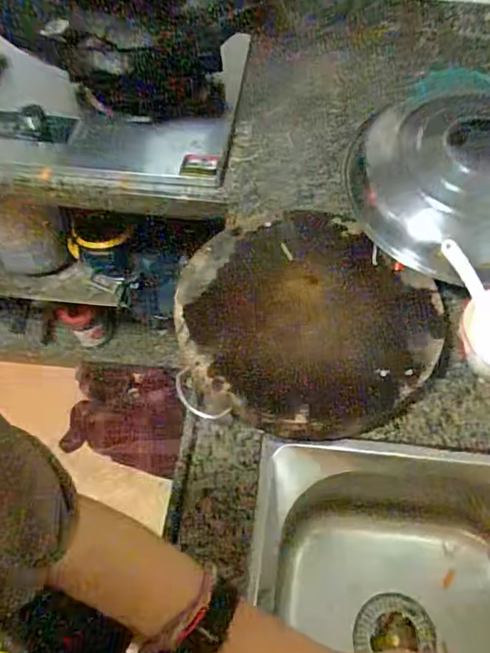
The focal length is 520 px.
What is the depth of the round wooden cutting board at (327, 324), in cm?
69.2
